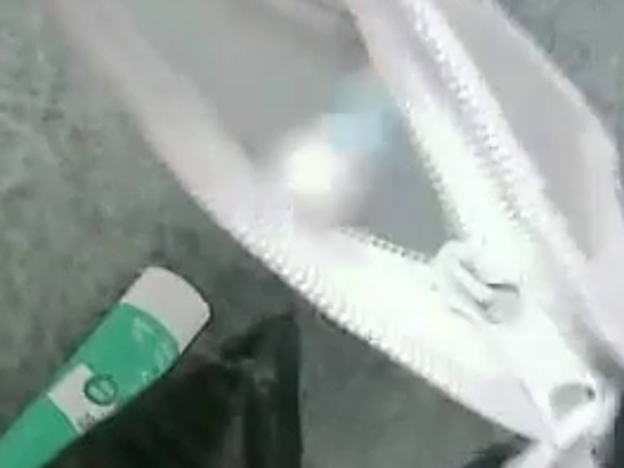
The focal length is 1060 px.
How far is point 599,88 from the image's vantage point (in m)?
0.411

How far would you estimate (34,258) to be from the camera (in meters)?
0.272

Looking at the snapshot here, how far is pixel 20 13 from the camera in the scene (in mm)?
291

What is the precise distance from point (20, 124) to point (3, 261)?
0.036 meters

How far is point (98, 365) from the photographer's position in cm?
26.5

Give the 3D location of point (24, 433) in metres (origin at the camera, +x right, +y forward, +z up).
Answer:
(-0.066, 0.256, -0.046)

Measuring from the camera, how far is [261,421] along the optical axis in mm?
116

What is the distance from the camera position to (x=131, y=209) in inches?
11.05

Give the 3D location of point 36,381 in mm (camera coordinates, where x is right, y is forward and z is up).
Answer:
(-65, 264, -35)

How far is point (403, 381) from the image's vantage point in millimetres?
288

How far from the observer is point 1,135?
0.278 meters

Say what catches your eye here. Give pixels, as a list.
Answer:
- pouch [322,83]

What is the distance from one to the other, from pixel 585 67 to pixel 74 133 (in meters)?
0.218

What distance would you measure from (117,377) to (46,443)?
2.2cm

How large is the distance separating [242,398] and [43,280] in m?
0.168
